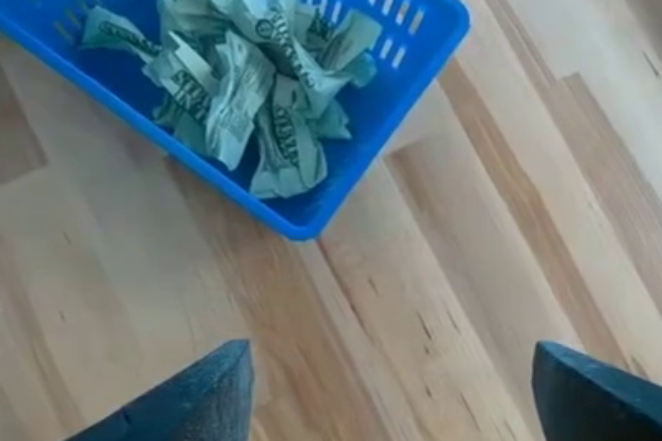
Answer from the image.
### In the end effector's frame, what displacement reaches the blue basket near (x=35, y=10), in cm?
Left: 14 cm, up: 8 cm, forward: 14 cm

